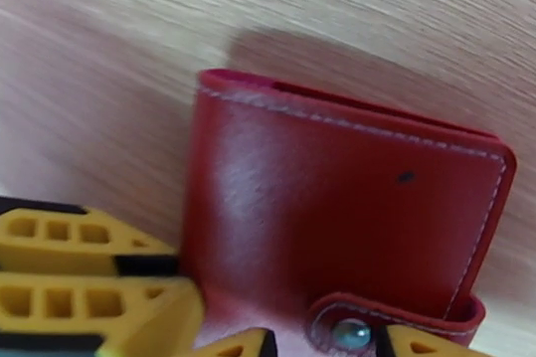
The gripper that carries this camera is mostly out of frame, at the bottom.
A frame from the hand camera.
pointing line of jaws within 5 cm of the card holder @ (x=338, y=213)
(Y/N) Y.
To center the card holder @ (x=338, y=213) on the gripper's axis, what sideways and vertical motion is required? Move the gripper 0.001 m to the right and 0.028 m up.
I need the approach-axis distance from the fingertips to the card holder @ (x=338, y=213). 0.016 m in the pointing direction.
